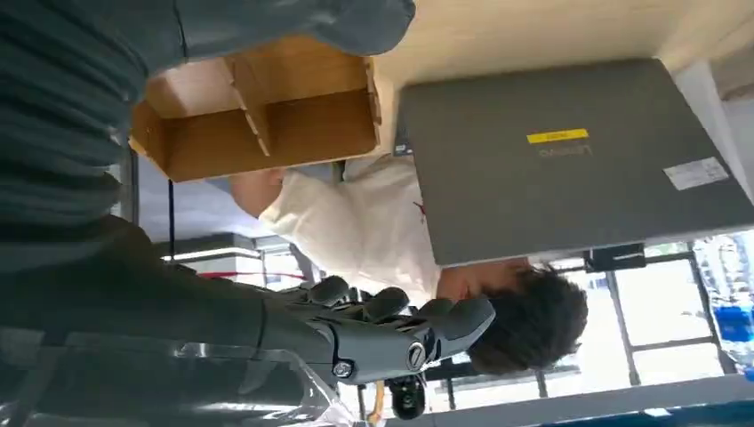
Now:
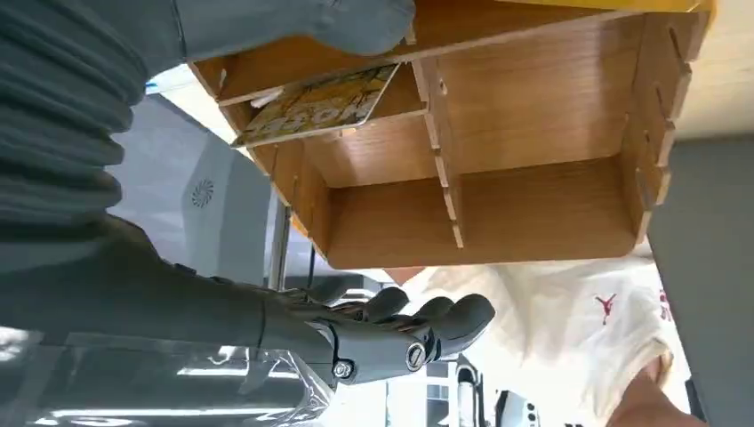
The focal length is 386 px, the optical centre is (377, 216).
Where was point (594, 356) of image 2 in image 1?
[415, 249]
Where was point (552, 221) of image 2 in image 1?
[327, 133]
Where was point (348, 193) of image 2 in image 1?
[177, 124]
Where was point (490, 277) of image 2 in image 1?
[333, 198]
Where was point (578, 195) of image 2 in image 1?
[342, 115]
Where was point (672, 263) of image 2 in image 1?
[422, 161]
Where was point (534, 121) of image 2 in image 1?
[306, 64]
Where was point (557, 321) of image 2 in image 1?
[386, 226]
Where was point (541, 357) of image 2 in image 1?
[376, 255]
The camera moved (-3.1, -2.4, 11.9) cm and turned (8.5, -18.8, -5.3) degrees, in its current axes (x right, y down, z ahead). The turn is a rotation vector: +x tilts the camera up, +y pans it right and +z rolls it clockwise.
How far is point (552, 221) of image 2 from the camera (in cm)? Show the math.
Same point in image 1: (327, 133)
Lens distortion: small
With the camera's turn undone = (327, 133) rotated by (-8.5, 18.8, 5.3) degrees = (460, 193)
Shift in x = 460 - 552 = -92 px
Pixels from centre = 460 - 377 = 83 px
Depth = (focal length × move right - pixels from centre × move ahead) / shift = (386 × (-3.1) - 83 × 11.9) / (-92) = (-1196.6 - 987.7) / (-92) = -2184.3 / (-92) = 23.7 cm
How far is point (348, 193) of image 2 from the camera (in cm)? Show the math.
Same point in image 1: (177, 124)
Lens distortion: small
With the camera's turn undone = (177, 124) rotated by (-8.5, 18.8, 5.3) degrees = (327, 179)
Shift in x = 327 - 348 = -21 px
Pixels from centre = 327 - 377 = -50 px
Depth = (focal length × move right - pixels from centre × move ahead) / shift = (386 × (-3.1) - (-50) × 11.9) / (-21) = (-1196.6 - (-595)) / (-21) = -601.6 / (-21) = 28.6 cm
